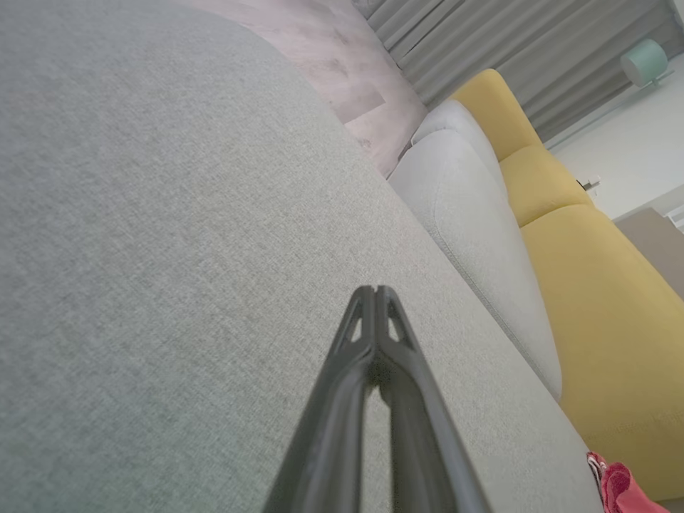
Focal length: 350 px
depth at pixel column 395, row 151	1.8m
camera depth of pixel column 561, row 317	1.0m
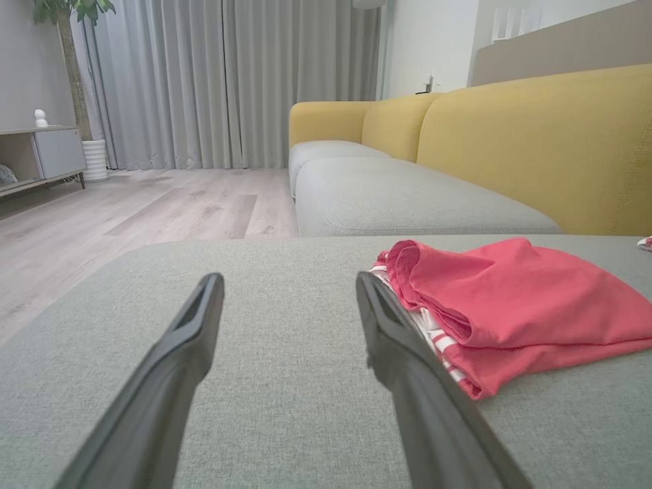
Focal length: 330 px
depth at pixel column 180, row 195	2.4m
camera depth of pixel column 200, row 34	3.2m
